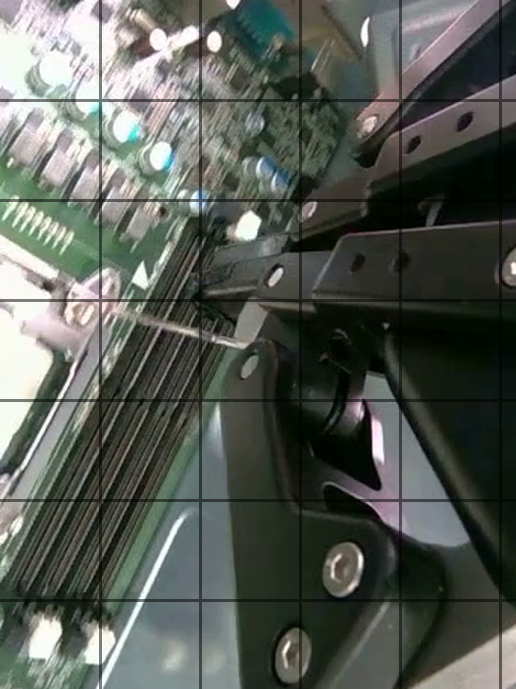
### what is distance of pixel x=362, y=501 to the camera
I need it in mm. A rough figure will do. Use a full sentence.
In this image, the depth of pixel x=362, y=501 is roughly 98 millimeters.

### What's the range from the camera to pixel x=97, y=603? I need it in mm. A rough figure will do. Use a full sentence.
Looking through the camera, pixel x=97, y=603 is about 212 millimeters away.

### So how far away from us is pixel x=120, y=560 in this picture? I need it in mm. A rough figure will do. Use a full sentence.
The camera sees pixel x=120, y=560 at a depth of 218 millimeters.

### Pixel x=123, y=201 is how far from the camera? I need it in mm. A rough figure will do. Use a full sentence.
Pixel x=123, y=201 appears at a camera distance of 193 millimeters.

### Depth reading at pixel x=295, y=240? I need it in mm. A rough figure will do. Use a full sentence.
The distance from the camera to pixel x=295, y=240 is 129 millimeters.

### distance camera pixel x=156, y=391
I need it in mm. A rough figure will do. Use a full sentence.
The z-distance from the camera to pixel x=156, y=391 is 218 millimeters.

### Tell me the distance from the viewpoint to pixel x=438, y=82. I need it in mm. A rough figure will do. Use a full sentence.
Seen from the camera, pixel x=438, y=82 lies at a depth of 106 millimeters.

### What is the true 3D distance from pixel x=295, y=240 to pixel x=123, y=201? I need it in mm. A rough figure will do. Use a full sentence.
The distance of pixel x=295, y=240 from pixel x=123, y=201 is about 86 millimeters.

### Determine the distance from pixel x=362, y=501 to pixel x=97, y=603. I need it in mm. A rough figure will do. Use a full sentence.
distance from pixel x=362, y=501 to pixel x=97, y=603 is roughly 150 millimeters

